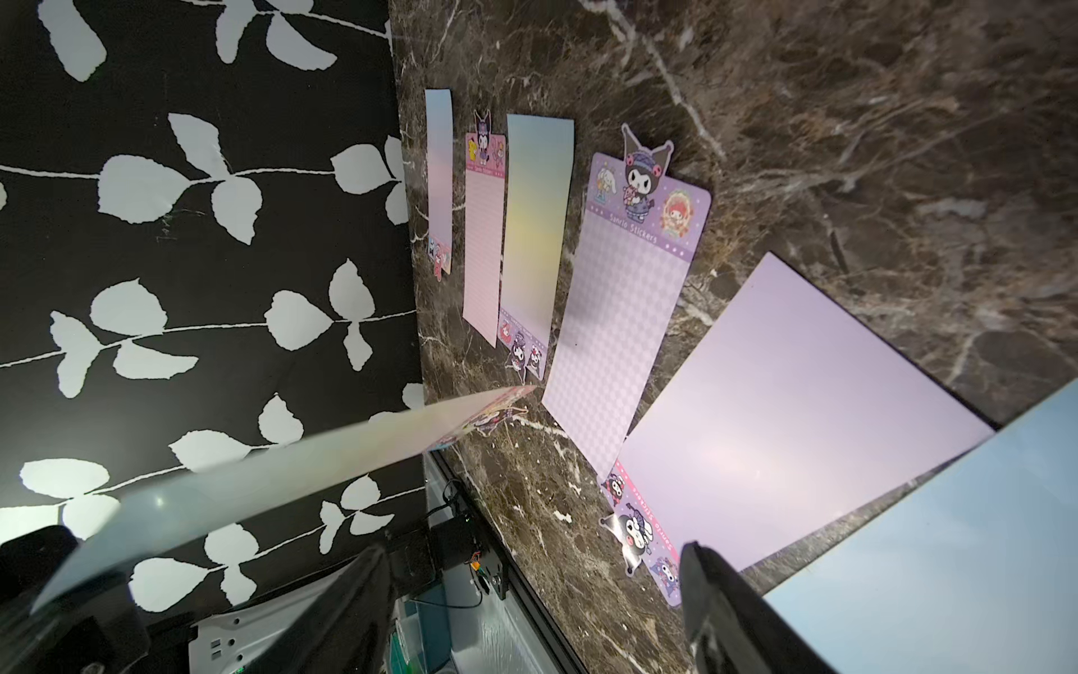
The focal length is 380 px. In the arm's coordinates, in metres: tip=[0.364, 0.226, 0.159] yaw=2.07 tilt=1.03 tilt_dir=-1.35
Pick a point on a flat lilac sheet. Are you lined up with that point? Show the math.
Flat lilac sheet: pixel (758, 420)
Where the gripper would land if lowered straight down: (811, 426)
Gap right in the picture ~ -0.022 m
Gap up in the picture ~ -0.005 m
Picture right, in the arm's axes = (cos(yaw), sin(yaw)) = (cos(2.07), sin(2.07)) = (-0.479, 0.878)
Picture up, in the arm's axes = (-sin(yaw), cos(yaw)) = (-0.878, -0.479)
Move = gap right * picture right + gap up * picture up = -0.022 * (-0.479, 0.878) + (-0.005) * (-0.878, -0.479) = (0.015, -0.017) m
Target = tip + move = (0.364, 0.226) + (0.015, -0.017) = (0.379, 0.209) m
Length of the move = sqrt(0.015**2 + (-0.017)**2) = 0.023 m
Lined up (within 0.02 m)? 0.023 >= 0.02, so no
